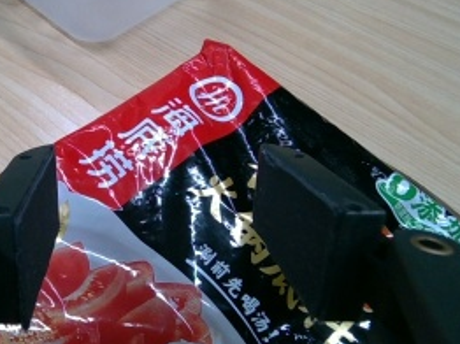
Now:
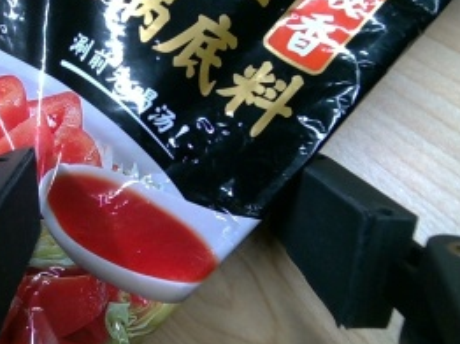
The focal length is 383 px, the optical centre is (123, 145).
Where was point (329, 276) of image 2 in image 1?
on the gripper
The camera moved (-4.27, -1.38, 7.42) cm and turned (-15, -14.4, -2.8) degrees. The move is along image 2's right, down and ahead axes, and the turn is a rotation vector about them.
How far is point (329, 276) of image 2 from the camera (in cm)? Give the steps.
Match in image 1: it moves with the camera, so can't triangulate
Depth ≈ 7.0 cm
